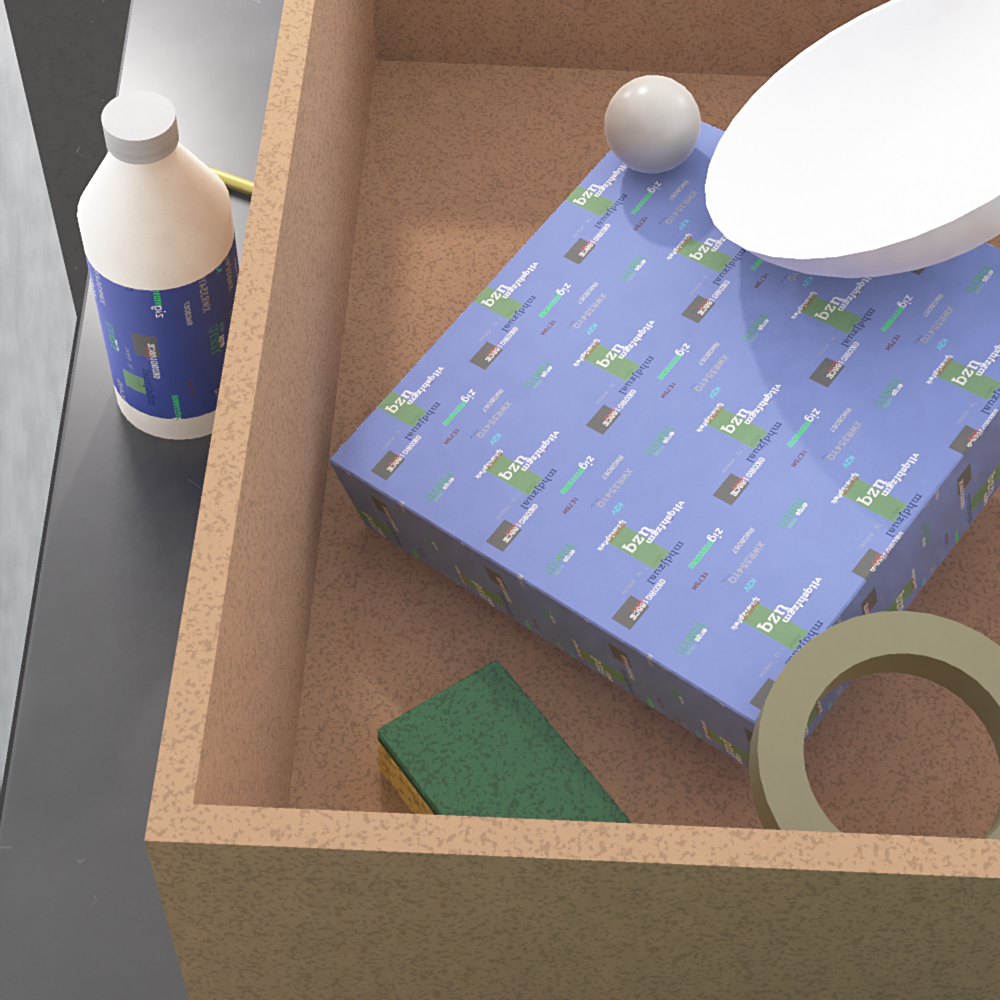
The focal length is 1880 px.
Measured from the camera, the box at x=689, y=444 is 76.5 cm away.
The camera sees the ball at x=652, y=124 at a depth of 81.4 cm.
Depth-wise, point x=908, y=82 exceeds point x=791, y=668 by 14.9 cm.
